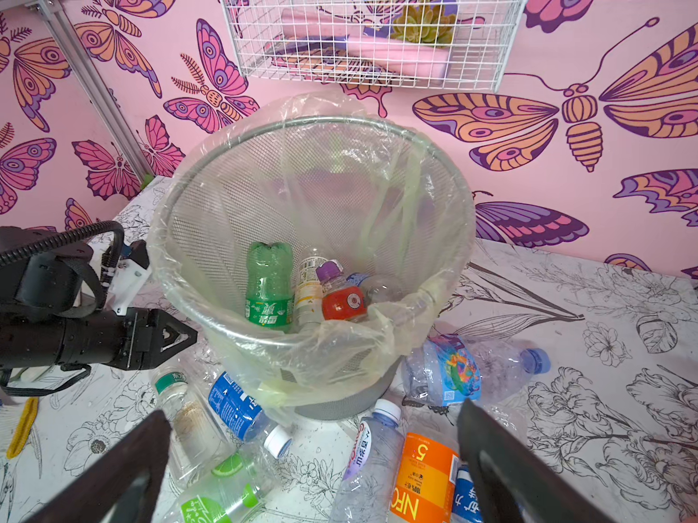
Seen from the wrist camera, is moving the green bottle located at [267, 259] toward the small succulent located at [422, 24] a move to the right or to the left?
right
To get to the green bottle, does the small succulent need to travel up or down in the frame?
down
